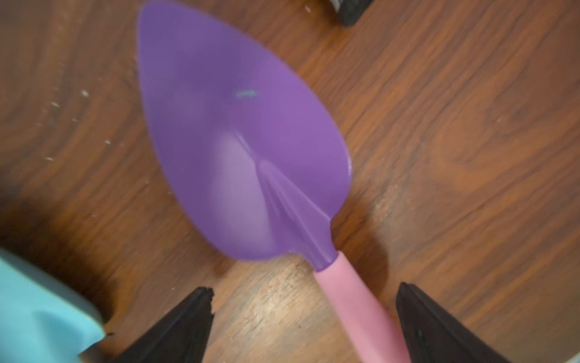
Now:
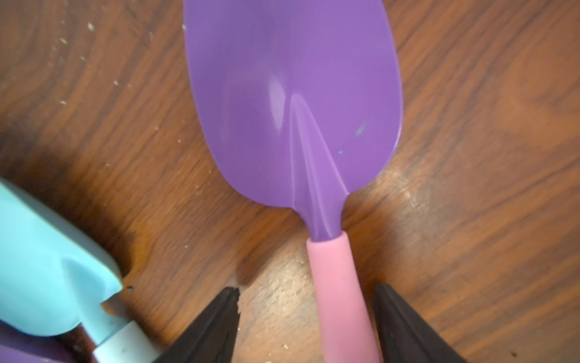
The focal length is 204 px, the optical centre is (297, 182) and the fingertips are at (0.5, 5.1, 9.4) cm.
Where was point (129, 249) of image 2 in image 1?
[111, 295]
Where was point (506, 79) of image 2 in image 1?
[434, 145]
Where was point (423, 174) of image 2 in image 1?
[380, 215]
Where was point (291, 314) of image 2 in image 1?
[274, 343]
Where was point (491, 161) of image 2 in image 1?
[429, 204]
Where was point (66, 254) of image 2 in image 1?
[42, 307]
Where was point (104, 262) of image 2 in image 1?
[87, 312]
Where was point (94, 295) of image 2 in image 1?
[71, 347]
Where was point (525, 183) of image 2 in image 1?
[454, 220]
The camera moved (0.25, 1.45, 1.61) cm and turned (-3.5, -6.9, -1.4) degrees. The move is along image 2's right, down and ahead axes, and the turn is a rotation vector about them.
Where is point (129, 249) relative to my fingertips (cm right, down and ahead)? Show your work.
In image 1: (111, 295)
Lens distortion: small
With the camera's turn undone = (111, 295) rotated by (3.5, 6.9, 1.4) degrees = (154, 266)
Parallax in x = 154 - 129 = 25 px
Pixels from centre = 154 - 297 = -143 px
Depth = (focal length * move right - pixels from centre * move ahead) / parallax = (204 * 0.25 - (-143) * 1.61) / 25 = (51 - (-230.23)) / 25 = 281.23 / 25 = 11.2 cm
Right of the camera ≈ -9.3 cm
Down from the camera ≈ 3.4 cm
From the fingertips = (right, down, depth) - fingertips = (-9.3, 3.4, 11.2) - (0.5, 5.1, 9.4) = (-9.8, -1.7, 1.8) cm
Between the fingers? no
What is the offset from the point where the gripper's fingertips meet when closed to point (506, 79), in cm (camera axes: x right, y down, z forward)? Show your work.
In image 1: (434, 145)
Lens distortion: small
With the camera's turn undone = (434, 145) rotated by (3.5, 6.9, 1.4) degrees = (476, 132)
Parallax in y = 132 - 79 = 53 px
Pixels from centre = 132 - 182 = -50 px
Depth = (focal length * move down - pixels from centre * move ahead) / parallax = (204 * 1.45 - (-50) * 1.61) / 53 = (295.8 - (-80.5)) / 53 = 376.3 / 53 = 7.1 cm
Right of the camera ≈ 7.3 cm
Down from the camera ≈ -3.4 cm
From the fingertips = (right, down, depth) - fingertips = (7.3, -3.4, 7.1) - (0.5, 5.1, 9.4) = (6.8, -8.5, -2.3) cm
Between the fingers? no
